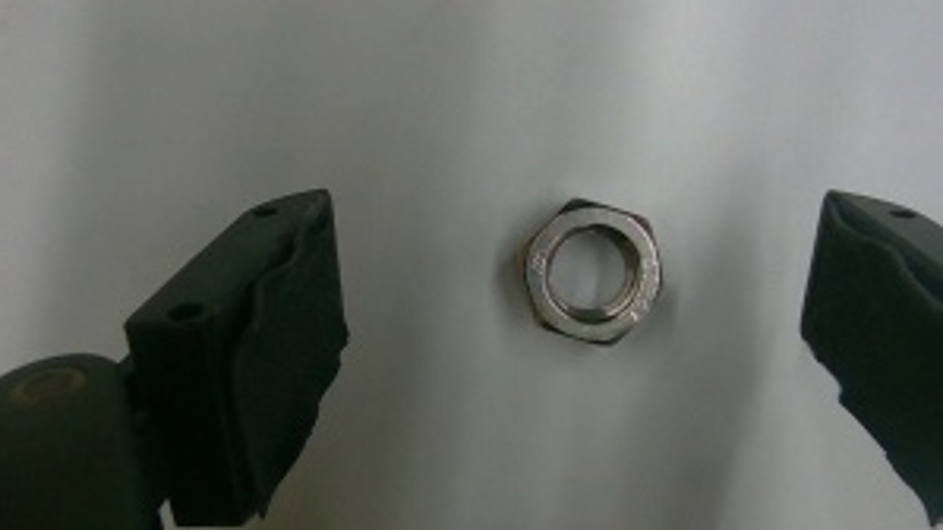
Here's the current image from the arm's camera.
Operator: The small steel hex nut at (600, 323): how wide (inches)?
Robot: 0.9
